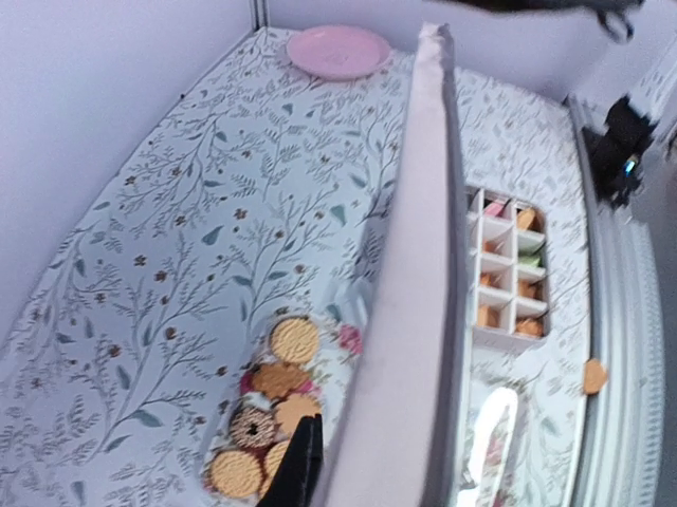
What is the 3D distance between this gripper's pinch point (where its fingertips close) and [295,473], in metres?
0.031

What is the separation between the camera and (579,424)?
31.9cm

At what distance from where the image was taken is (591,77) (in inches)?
23.26

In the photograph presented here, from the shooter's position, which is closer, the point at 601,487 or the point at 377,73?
the point at 601,487

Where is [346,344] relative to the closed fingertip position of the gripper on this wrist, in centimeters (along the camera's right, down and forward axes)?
(1.1, 4.8, 27.0)

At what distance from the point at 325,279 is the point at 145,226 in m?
0.248

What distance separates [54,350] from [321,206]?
39.0 centimetres

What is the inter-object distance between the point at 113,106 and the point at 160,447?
465 mm

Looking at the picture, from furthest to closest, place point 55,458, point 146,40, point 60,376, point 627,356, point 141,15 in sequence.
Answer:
point 146,40
point 141,15
point 627,356
point 60,376
point 55,458

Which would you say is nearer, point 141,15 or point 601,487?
point 601,487

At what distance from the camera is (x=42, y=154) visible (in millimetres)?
346

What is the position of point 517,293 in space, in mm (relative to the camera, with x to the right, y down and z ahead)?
(205, 50, 369)

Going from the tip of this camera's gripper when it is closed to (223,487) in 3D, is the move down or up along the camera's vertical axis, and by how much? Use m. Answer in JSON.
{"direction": "down", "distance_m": 0.171}

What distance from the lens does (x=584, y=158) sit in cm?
53.0

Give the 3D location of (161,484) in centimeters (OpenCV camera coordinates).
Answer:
(-17.5, 23.7, 28.1)

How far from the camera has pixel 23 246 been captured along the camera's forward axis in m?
0.351

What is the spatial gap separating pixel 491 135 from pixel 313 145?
11.69 inches

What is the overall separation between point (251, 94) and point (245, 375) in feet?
1.516

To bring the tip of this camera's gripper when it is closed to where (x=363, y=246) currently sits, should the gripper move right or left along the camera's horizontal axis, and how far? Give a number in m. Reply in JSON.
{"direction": "right", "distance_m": 0.033}

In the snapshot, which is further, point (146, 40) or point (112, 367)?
point (146, 40)

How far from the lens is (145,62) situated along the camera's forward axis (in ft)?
1.538

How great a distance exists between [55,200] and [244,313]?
0.316 meters

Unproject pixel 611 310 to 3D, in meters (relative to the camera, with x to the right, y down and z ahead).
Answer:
(0.381, 0.085, 0.392)

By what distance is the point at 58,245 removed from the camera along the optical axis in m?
0.411

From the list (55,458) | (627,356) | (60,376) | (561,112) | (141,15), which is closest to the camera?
(55,458)

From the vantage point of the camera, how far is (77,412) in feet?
1.004

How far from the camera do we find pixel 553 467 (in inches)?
11.63
